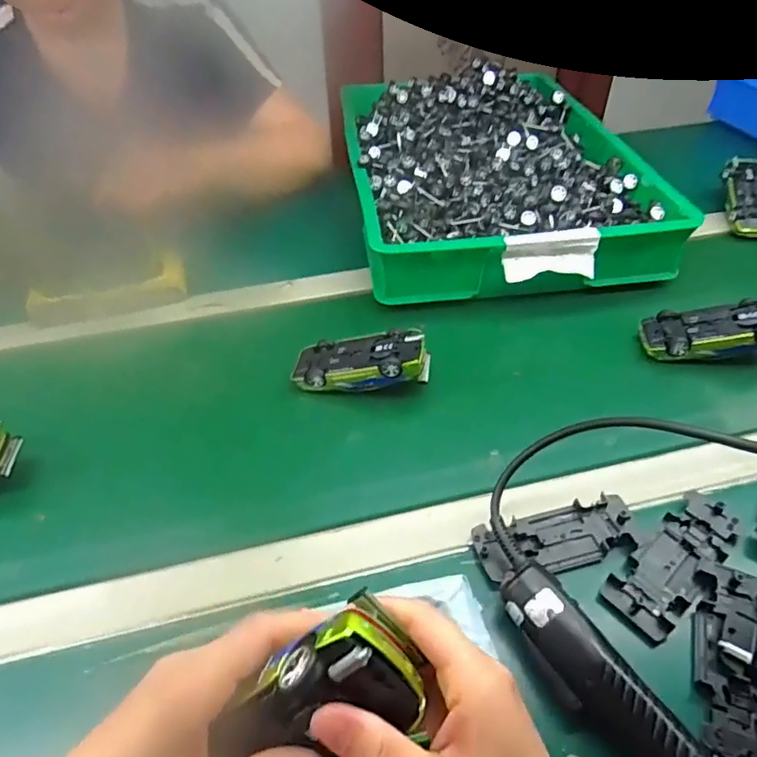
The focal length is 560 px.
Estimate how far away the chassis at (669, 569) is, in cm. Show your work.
Opposite edges: (622, 619), (733, 515)
Physical size ≈ 11.1 cm
Apparent size = √((733 - 622)² + (619 - 515)²) = 152 px
Distance from the camera = focal length · physical size / apparent size = 560 · 11.1 / 152 = 40.9 cm
